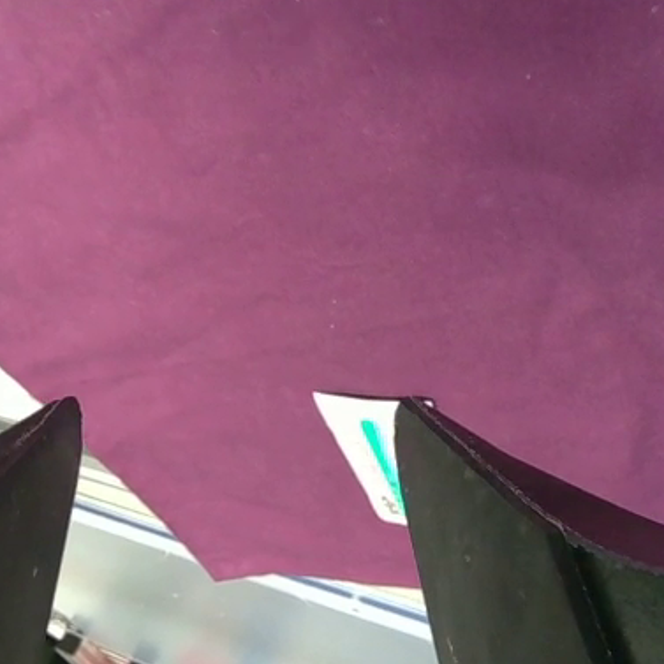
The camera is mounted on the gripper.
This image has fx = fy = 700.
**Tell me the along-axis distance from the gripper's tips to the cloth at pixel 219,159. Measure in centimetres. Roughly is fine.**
About 9 centimetres, forward only.

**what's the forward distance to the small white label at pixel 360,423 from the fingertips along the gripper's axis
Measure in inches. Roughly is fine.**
Roughly 3 inches ahead of the tips.

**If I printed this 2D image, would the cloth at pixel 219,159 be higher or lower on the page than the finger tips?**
In the 2D image, the cloth at pixel 219,159 appears higher than the finger tips.

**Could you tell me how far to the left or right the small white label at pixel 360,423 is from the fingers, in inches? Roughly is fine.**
2 inches right, approximately.

